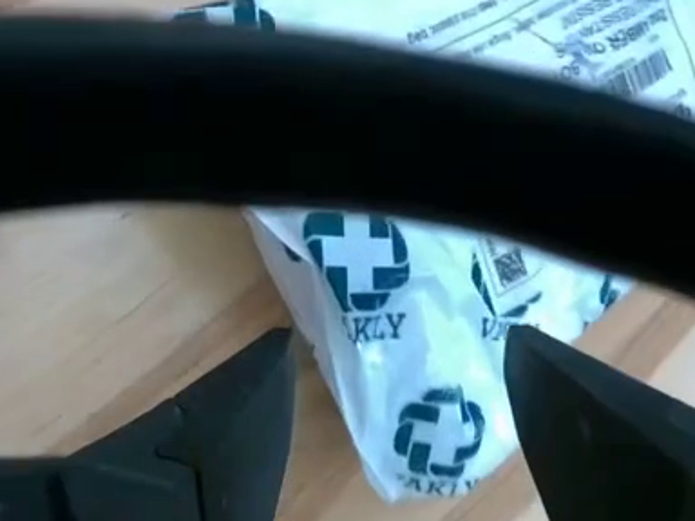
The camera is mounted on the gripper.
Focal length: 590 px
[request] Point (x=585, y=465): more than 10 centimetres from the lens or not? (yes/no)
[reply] no
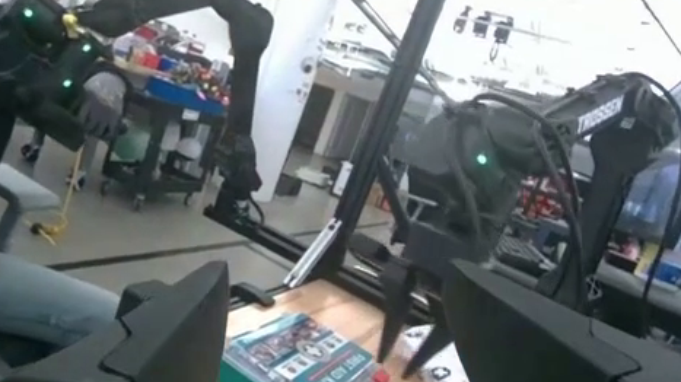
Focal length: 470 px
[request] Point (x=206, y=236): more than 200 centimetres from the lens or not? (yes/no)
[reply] yes
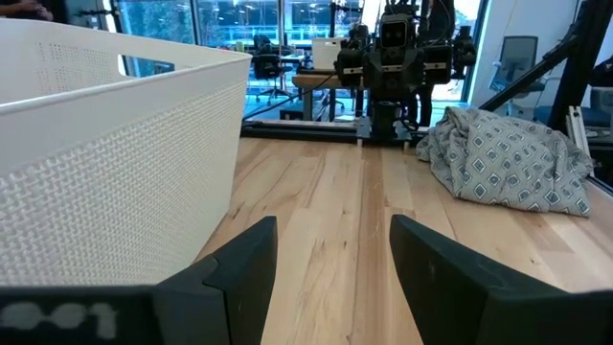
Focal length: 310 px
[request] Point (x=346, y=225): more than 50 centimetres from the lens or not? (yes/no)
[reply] no
